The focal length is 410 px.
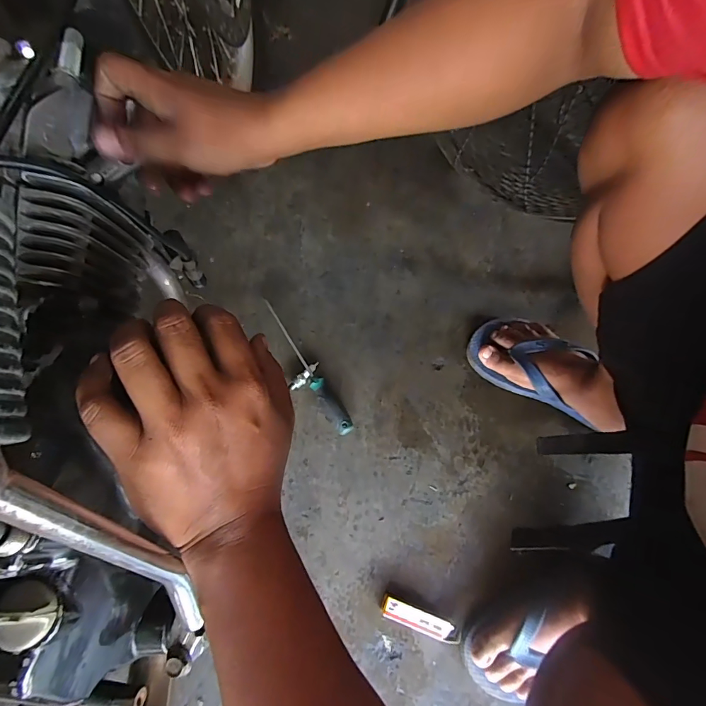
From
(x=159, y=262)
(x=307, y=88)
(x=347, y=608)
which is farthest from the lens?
(x=347, y=608)

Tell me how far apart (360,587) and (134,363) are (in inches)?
18.00

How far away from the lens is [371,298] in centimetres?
64.5

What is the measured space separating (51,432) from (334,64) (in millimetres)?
289

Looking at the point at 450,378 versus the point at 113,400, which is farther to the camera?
the point at 450,378

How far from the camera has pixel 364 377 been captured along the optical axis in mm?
602

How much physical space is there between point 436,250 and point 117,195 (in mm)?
474

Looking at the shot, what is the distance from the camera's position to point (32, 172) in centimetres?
26.7

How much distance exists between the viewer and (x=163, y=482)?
0.191m

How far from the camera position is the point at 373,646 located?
0.493 metres

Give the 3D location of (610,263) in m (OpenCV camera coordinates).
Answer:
(0.193, -0.066, 0.316)

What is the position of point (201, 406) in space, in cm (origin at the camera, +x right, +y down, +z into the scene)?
(-7.5, 2.7, 19.6)

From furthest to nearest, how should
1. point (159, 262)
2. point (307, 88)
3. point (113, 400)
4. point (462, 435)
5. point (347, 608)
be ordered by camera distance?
1. point (462, 435)
2. point (347, 608)
3. point (159, 262)
4. point (307, 88)
5. point (113, 400)

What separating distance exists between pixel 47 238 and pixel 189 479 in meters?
0.198

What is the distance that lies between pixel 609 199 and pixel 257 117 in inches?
10.24

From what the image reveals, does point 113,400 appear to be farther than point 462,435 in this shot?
No

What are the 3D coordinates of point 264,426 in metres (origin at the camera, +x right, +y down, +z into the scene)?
(-0.049, 0.041, 0.220)

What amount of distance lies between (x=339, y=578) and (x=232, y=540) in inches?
14.61

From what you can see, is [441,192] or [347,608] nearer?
[347,608]

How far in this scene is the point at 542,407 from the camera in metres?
0.603

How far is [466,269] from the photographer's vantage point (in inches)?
26.47

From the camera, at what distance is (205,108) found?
29.4 cm

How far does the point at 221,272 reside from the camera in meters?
0.647
